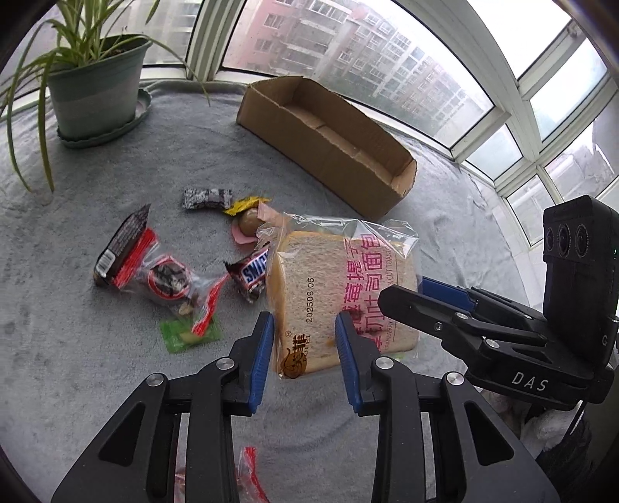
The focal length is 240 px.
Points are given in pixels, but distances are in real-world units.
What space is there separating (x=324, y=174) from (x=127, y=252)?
237 mm

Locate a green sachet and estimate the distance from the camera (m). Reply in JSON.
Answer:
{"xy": [190, 335], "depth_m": 0.157}

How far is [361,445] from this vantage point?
6.58 inches

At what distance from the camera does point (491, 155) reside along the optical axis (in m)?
0.81

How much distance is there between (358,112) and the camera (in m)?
0.35

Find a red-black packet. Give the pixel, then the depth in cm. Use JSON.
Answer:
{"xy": [155, 271], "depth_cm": 14.4}

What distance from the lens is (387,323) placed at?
0.13m

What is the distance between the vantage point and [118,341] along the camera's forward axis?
0.428ft

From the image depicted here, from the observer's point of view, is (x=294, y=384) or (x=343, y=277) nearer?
(x=343, y=277)

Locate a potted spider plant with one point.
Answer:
[97, 85]

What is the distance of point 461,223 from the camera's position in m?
0.48

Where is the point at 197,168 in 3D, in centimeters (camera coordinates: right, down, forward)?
(-11.9, -9.7, 23.0)

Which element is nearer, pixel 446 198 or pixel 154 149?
pixel 154 149

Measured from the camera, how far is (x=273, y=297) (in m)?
0.12

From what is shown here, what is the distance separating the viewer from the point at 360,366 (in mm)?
76

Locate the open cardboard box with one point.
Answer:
[329, 139]

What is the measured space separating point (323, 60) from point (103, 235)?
1.606ft

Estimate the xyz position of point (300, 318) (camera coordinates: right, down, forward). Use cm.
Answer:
(-0.2, 3.0, 11.3)

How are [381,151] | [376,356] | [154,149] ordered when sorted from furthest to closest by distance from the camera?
[381,151]
[154,149]
[376,356]

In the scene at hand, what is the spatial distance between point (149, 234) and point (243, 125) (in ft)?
0.70

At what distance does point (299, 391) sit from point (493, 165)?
138.1 centimetres
